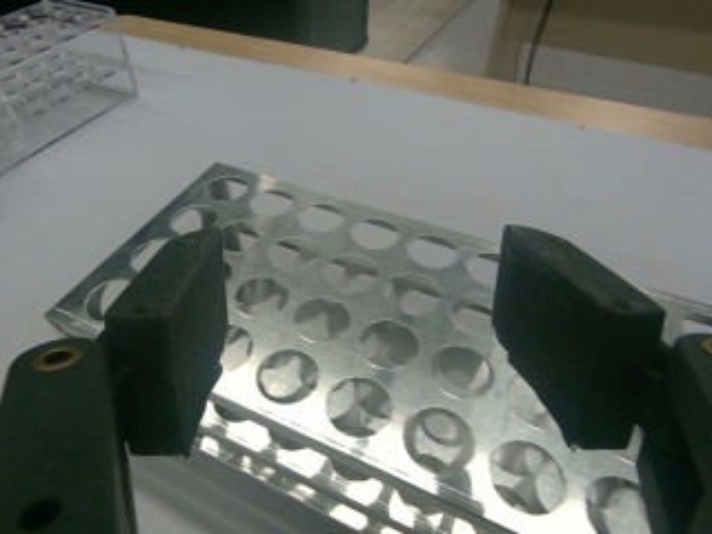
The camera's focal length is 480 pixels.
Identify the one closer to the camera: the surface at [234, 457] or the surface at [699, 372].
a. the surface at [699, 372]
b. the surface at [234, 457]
a. the surface at [699, 372]
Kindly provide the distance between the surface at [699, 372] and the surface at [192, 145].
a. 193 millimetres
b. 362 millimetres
b. 362 millimetres
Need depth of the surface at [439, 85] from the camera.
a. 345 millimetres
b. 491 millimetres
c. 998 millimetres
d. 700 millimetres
b. 491 millimetres
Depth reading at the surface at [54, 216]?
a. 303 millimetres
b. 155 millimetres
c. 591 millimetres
a. 303 millimetres
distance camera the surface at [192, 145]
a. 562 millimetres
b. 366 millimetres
b. 366 millimetres
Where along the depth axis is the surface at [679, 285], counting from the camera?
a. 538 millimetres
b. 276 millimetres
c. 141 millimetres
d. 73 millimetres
b. 276 millimetres
